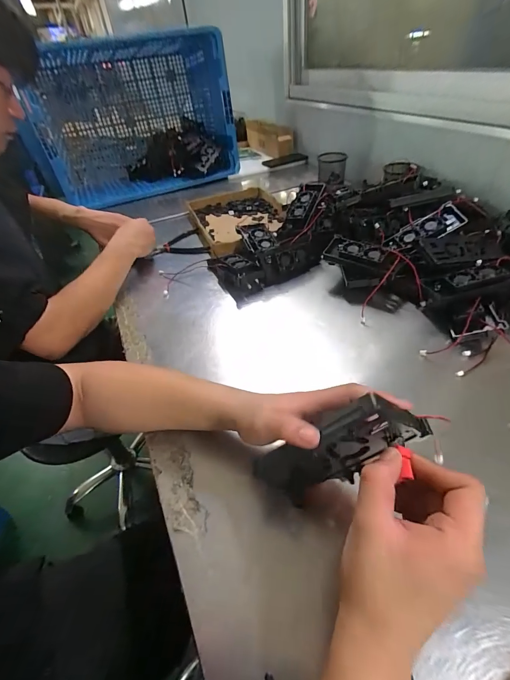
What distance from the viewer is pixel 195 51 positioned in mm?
1086

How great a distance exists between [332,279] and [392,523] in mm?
515

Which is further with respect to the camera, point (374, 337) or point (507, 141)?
point (507, 141)

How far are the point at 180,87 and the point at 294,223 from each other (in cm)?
97.9

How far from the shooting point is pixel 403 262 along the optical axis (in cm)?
54.3

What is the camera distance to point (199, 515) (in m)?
0.34

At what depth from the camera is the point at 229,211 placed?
94.0 centimetres

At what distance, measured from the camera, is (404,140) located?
0.85m

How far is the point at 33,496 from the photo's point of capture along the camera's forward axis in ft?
3.59

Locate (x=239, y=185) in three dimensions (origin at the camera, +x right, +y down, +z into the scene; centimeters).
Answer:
(-5.8, -56.0, 114.2)

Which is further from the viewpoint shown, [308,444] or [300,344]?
[300,344]

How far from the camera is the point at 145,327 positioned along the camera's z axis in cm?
59.0

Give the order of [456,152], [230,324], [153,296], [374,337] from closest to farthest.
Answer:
[374,337], [230,324], [153,296], [456,152]

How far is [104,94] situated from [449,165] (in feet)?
3.91

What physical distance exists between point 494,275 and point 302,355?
0.33 meters

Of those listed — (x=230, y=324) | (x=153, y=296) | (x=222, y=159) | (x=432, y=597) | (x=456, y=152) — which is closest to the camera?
(x=432, y=597)

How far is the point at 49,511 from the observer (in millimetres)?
1088

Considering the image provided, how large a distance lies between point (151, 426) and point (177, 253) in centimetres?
51.6

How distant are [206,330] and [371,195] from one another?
46.0 centimetres

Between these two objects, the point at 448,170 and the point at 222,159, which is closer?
the point at 448,170

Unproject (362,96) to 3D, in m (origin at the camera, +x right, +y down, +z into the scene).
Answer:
(0.304, -0.685, 0.879)

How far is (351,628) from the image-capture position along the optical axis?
20.0 cm

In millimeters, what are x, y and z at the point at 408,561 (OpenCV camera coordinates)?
(97, 140, 201)
